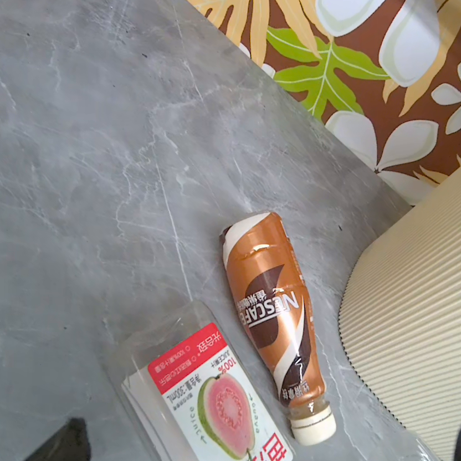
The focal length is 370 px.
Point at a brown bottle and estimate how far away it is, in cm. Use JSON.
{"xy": [272, 302], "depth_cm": 27.3}
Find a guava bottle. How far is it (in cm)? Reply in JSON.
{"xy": [217, 442], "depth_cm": 20.3}
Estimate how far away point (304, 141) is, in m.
0.521
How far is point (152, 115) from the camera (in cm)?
37.2
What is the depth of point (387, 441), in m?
0.331
